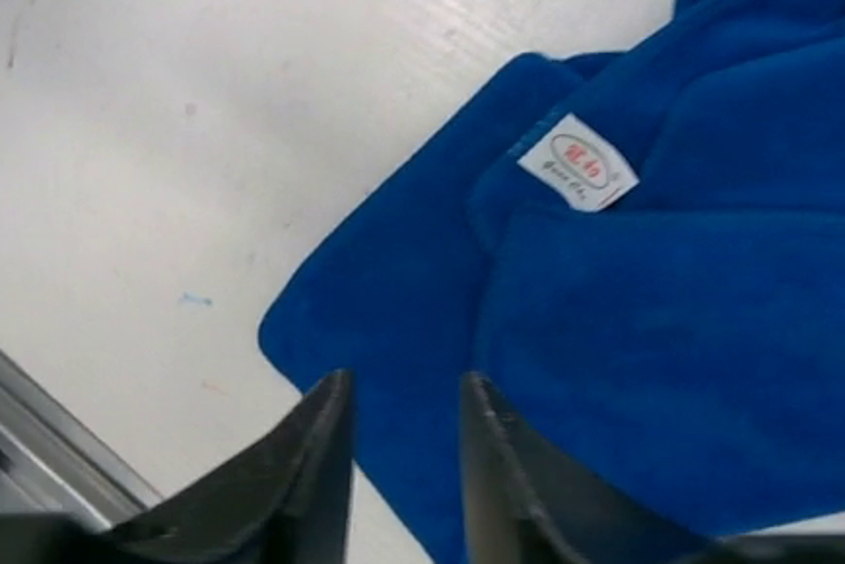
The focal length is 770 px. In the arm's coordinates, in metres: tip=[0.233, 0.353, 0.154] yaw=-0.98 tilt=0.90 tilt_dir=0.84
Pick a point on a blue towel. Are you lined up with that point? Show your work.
Blue towel: pixel (826, 72)
Going straight down, the gripper lands at: (517, 342)
Gap right in the picture ≈ 0.096 m
Gap up in the picture ≈ 0.082 m
Picture right, in the arm's axes = (cos(yaw), sin(yaw)) = (cos(-0.98), sin(-0.98)) = (0.557, -0.830)
Picture up, in the arm's axes = (-sin(yaw), cos(yaw)) = (0.830, 0.557)
Move = gap right × picture right + gap up × picture up = 0.096 × (0.557, -0.830) + 0.082 × (0.830, 0.557) = (0.122, -0.034) m
Target = tip + move = (0.233, 0.353) + (0.122, -0.034) = (0.355, 0.319) m
Length of the move = √(0.122² + (-0.034)²) = 0.127 m
Lined up (within 0.02 m)? 0.127 ≥ 0.02, so no
